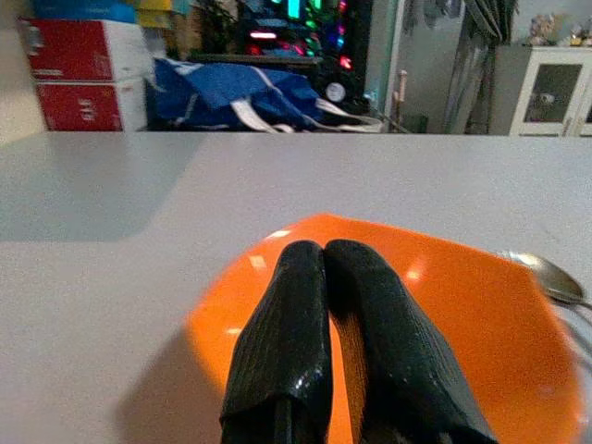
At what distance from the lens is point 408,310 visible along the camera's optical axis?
67mm

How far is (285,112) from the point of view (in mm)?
832

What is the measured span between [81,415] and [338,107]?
0.84 meters

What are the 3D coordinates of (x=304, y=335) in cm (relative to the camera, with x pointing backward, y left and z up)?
(-6.3, -0.1, -1.9)

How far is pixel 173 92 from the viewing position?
78.5 centimetres

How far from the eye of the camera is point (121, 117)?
2.324 feet

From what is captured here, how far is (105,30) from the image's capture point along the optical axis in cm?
65.2

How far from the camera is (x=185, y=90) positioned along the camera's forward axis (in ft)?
2.56

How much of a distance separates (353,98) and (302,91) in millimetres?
180

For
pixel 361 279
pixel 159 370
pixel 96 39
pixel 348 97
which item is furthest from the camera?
pixel 348 97

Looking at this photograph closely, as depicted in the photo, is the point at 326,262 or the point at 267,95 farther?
the point at 267,95

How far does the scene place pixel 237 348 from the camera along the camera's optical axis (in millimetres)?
68

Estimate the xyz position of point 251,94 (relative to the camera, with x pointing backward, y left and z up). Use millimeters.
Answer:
(-800, 102, 268)

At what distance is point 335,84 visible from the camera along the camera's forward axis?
92.5 centimetres

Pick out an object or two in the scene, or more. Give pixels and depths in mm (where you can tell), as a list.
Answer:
- white cabinet (547,92)
- blue bag (230,89): 781 mm

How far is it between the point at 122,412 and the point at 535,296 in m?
0.22

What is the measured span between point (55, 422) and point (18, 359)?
0.06 meters
